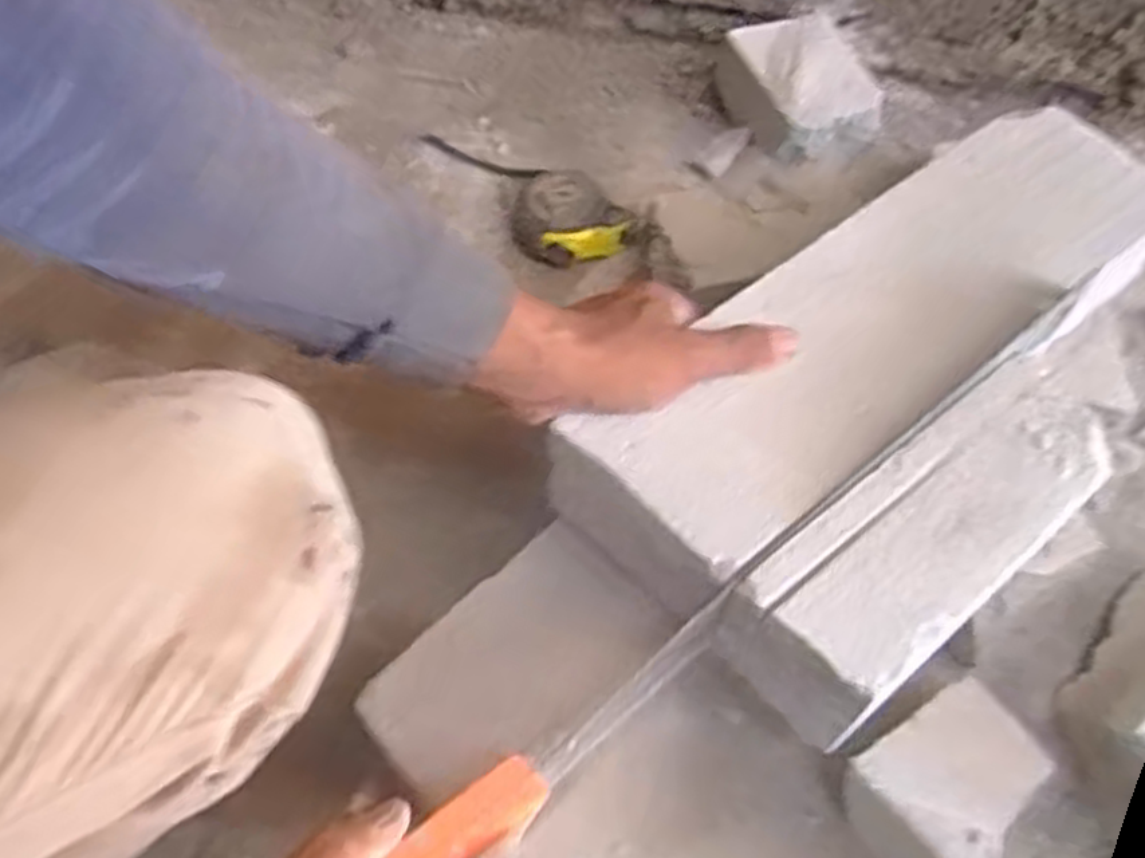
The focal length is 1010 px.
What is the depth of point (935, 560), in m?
0.482
